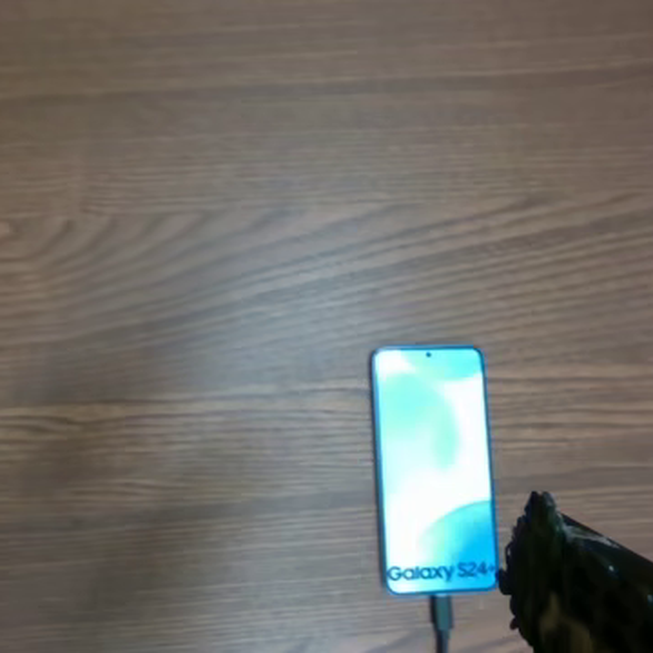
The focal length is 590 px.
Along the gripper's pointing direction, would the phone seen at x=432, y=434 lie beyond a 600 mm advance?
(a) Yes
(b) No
b
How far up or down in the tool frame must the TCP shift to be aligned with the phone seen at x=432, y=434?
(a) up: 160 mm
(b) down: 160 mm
b
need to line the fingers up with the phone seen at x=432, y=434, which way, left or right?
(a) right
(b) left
a
